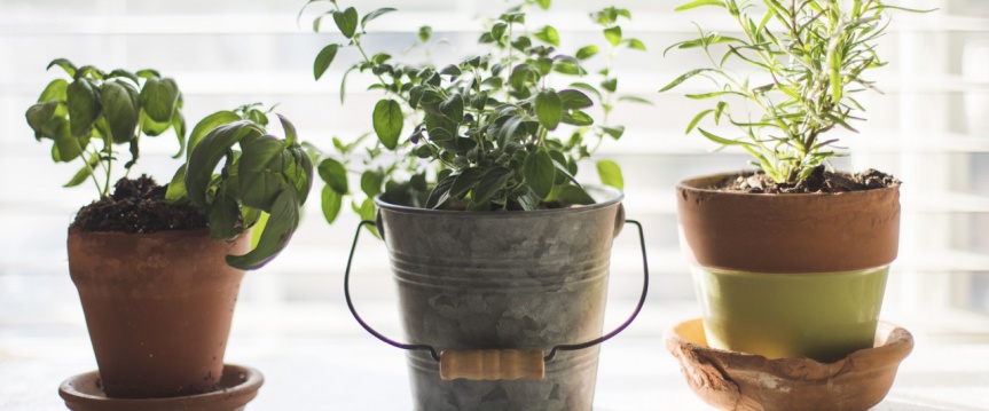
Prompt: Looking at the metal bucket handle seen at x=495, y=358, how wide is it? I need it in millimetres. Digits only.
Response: 158

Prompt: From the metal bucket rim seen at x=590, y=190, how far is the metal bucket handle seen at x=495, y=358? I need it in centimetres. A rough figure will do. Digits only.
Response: 17

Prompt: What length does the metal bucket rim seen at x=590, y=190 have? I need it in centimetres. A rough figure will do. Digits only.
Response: 16

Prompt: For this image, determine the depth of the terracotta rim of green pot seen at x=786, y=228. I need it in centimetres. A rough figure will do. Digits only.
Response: 93

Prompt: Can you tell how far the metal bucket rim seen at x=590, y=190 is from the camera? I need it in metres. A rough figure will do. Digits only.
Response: 1.02

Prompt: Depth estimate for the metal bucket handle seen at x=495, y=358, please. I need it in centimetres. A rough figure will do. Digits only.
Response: 90

